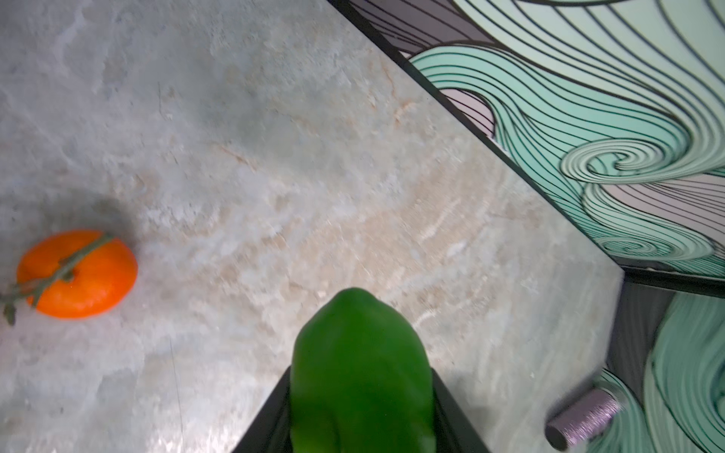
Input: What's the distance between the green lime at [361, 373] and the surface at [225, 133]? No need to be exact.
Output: 17 cm
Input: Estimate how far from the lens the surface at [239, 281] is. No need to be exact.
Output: 19 cm
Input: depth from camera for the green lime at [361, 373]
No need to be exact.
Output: 7 cm
